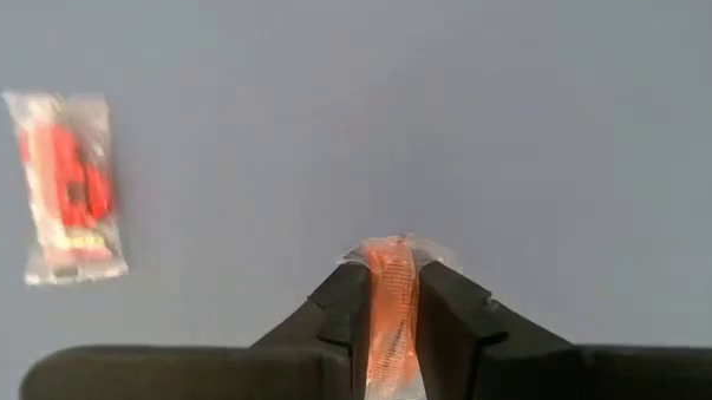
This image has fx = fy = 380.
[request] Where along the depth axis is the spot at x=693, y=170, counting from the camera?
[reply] roughly 15.2 centimetres
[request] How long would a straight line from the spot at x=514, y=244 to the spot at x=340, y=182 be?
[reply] roughly 7.5 centimetres
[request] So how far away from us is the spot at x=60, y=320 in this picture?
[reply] roughly 16.1 centimetres
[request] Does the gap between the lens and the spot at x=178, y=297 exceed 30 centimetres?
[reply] no
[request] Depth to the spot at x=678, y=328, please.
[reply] roughly 15.7 centimetres
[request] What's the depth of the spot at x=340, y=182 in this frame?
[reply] roughly 15.6 centimetres
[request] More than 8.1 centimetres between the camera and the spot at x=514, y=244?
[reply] yes
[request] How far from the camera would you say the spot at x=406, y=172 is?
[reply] roughly 15.5 centimetres
